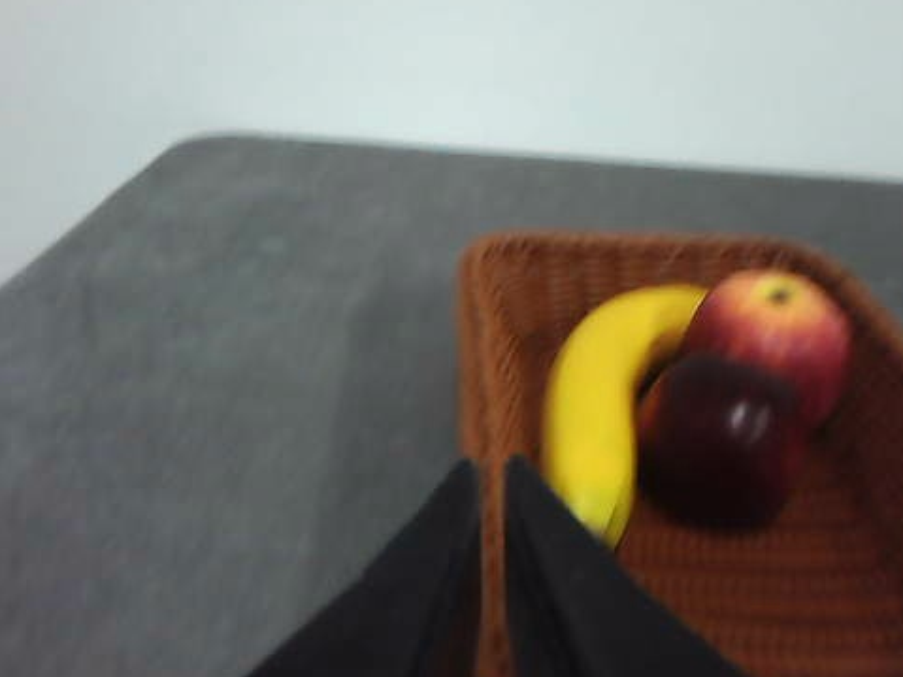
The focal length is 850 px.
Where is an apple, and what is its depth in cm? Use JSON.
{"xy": [766, 319], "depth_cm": 35.4}
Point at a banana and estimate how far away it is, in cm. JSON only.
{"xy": [632, 332], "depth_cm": 38.3}
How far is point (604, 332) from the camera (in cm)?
37.8
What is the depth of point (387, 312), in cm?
48.5
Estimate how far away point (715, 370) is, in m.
0.32
